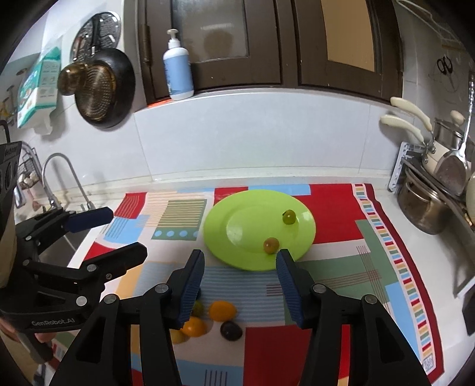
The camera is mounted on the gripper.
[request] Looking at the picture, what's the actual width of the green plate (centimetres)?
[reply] The green plate: about 21.2cm.
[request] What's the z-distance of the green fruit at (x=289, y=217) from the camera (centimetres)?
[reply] Maybe 34.9cm.
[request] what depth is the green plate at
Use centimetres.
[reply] The camera is 37.4cm from the green plate.
